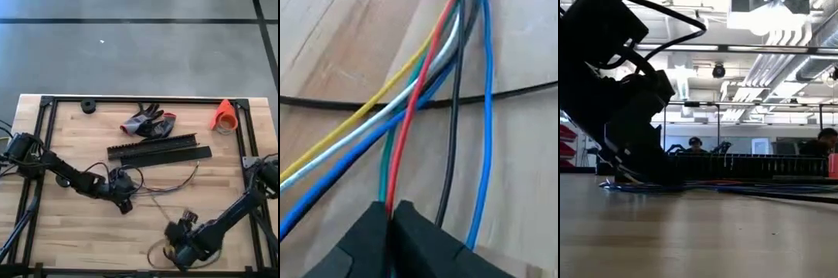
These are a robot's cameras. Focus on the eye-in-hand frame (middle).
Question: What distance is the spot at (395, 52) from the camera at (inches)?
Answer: 5.4

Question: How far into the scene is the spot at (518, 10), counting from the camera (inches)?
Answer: 6.5

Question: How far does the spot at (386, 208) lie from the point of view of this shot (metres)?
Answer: 0.100

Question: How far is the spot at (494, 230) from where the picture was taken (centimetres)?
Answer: 11.1

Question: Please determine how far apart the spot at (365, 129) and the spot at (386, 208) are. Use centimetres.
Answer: 3.1

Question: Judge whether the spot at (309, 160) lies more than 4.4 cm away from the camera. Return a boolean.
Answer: true

